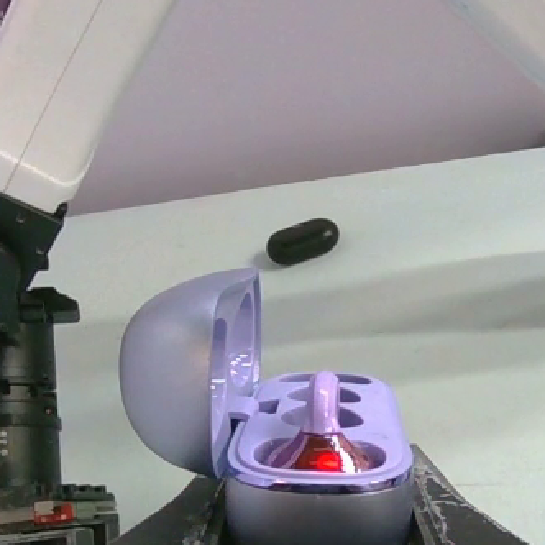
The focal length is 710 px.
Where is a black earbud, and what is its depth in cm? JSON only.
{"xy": [302, 242], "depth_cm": 63.3}
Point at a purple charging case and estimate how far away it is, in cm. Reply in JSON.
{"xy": [316, 481], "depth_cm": 9.4}
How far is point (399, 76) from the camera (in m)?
0.73
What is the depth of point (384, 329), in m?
0.54
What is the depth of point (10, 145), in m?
0.31
